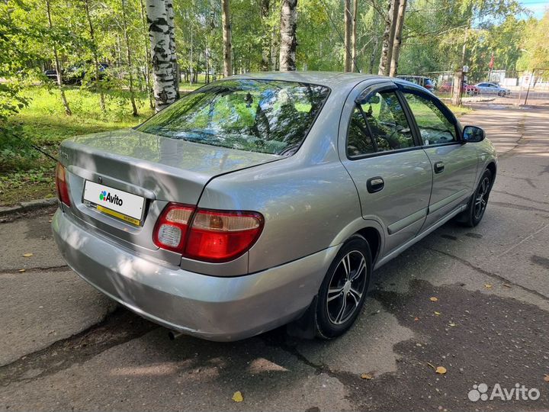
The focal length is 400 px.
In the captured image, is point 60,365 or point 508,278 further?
point 508,278

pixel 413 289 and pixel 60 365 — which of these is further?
pixel 413 289

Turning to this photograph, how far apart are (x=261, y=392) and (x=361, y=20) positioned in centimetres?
4306

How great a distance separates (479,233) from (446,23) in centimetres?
2448

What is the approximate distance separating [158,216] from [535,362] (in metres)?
2.45

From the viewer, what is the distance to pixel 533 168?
8367mm

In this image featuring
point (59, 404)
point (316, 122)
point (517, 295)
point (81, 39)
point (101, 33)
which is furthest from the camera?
point (101, 33)

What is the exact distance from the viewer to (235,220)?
6.06ft

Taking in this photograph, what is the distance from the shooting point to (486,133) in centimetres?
1376

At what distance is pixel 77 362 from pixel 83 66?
11.0 m

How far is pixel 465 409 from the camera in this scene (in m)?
2.11

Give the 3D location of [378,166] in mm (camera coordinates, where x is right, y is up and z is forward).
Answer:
(709, 267, 2711)

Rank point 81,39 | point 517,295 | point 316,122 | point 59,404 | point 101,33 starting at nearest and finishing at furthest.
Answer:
point 59,404 → point 316,122 → point 517,295 → point 81,39 → point 101,33

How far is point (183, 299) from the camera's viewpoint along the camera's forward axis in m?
1.88

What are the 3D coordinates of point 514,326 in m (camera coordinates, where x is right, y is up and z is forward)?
(1.73, -0.87, 2.88)

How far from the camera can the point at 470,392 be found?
2.22m

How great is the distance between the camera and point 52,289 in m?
3.06

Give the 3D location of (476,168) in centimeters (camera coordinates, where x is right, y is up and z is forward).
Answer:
(223, 41, 438)

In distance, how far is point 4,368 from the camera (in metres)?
2.22

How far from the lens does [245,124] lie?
2643 millimetres

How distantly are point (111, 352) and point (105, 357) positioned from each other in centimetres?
5

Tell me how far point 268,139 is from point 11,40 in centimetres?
509

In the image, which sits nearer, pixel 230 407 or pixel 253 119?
pixel 230 407
